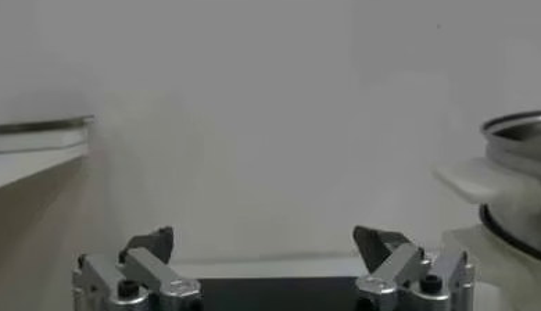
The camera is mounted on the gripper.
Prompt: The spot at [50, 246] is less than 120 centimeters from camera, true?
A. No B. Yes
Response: B

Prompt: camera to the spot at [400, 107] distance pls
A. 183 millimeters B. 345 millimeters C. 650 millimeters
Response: C

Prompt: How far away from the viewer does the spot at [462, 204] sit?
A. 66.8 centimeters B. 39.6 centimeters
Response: A

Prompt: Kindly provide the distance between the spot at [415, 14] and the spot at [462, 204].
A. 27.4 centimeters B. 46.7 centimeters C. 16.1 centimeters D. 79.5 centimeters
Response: A

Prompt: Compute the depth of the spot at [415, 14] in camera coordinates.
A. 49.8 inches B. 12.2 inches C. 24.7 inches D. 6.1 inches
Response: C

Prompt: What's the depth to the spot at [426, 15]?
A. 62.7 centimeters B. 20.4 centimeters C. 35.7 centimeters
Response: A

